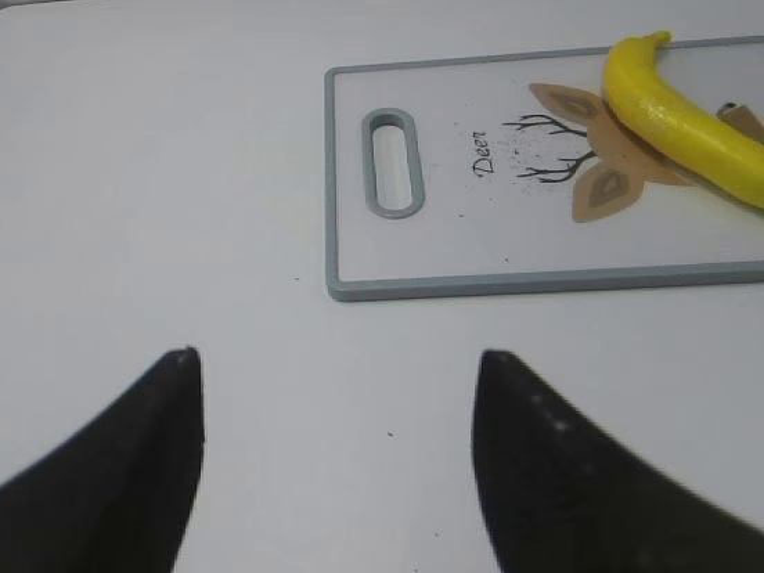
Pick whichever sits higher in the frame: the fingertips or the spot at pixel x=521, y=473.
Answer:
the fingertips
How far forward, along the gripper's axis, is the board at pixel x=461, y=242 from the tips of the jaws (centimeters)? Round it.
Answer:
30
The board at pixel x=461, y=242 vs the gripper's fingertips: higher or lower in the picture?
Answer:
higher
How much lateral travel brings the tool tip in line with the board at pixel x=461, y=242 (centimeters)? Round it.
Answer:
right 8
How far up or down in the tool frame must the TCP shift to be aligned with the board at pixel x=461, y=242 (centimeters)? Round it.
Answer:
down 9
